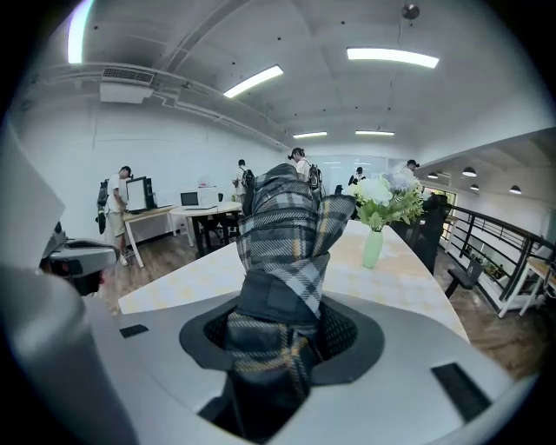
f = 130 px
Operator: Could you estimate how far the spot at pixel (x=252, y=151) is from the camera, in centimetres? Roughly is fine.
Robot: 479 centimetres.
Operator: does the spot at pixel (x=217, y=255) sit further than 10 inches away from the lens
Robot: Yes.
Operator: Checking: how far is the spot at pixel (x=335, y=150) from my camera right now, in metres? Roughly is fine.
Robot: 5.33 metres.
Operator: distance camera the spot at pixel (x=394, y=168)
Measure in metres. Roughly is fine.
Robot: 4.22 metres.
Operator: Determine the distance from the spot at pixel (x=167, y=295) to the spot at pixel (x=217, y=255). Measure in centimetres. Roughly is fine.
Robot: 25 centimetres.
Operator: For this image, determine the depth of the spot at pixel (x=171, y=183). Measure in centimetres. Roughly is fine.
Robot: 264 centimetres.
